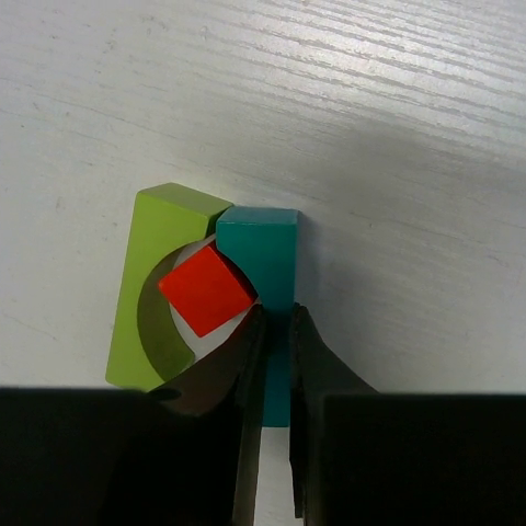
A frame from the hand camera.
Determine whether the gripper is lined up with the teal arch block at (256, 238) to a tolerance of 50 mm. Return JSON.
Answer: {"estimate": true}
Does the end effector have to travel left to line up with the red block at (205, 289)? Return JSON.
Answer: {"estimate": true}
Where is the lime-green block at (175, 216) left-right relative to the gripper fingers, and how far (mm)? Return JSON. Use signs: + is right.
Answer: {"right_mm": -33}
What distance is the teal arch block at (256, 238) from the camera at (mm)? Return JSON.
Answer: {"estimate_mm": 134}
Please tell me the depth of the red block at (205, 289) as seen from the camera. Measure in mm. Return JSON.
Answer: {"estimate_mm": 141}
